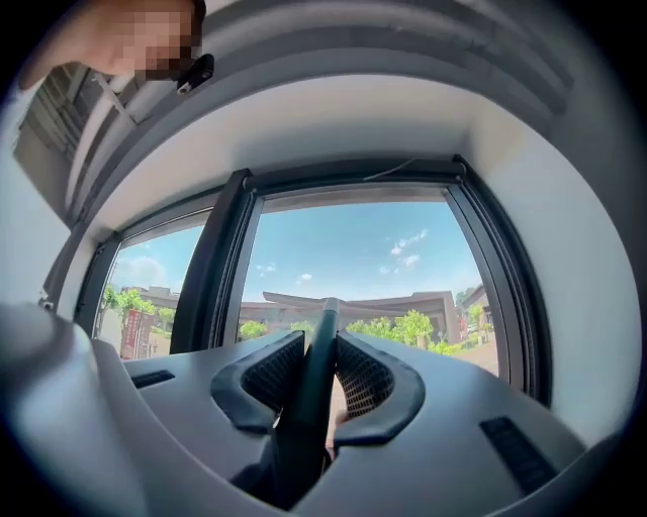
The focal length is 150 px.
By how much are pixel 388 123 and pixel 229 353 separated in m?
0.655

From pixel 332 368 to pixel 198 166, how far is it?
0.814m

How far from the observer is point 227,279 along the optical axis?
0.370 m

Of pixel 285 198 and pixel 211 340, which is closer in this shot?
pixel 211 340

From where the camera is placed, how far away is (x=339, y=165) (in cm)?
46.1

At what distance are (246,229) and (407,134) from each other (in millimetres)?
657

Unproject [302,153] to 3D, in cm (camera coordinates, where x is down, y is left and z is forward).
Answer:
(-38.6, 6.8, 51.0)

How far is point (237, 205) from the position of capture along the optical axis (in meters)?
0.470

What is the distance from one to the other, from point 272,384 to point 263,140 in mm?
643

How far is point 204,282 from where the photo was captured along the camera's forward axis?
32.9cm

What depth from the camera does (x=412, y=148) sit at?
1.514ft

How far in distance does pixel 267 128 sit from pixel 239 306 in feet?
1.890

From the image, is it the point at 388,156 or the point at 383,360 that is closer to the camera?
the point at 383,360

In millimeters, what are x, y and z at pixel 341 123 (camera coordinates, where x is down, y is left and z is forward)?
(-439, -67, 408)

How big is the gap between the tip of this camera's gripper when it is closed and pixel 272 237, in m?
0.430

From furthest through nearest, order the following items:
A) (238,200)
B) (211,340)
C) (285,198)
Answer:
(285,198) > (238,200) > (211,340)

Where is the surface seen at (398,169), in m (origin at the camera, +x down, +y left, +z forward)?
(-0.289, -0.258, 0.433)

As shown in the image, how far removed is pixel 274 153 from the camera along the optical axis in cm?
50.2

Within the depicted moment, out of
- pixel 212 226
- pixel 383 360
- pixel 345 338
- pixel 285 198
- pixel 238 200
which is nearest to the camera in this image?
pixel 383 360

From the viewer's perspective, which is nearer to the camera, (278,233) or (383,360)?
(383,360)

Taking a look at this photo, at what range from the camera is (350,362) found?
0.082 metres

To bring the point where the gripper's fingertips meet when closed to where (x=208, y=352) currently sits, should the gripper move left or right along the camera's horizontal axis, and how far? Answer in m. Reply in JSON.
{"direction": "left", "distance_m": 0.047}

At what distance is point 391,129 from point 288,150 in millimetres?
377

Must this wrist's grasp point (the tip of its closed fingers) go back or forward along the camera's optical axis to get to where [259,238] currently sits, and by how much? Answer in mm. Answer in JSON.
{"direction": "forward", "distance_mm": 385}

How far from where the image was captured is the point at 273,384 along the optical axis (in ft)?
0.218

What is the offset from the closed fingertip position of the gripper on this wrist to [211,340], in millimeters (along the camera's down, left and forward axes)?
(144, 246, 177)

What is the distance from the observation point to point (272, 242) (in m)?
0.483
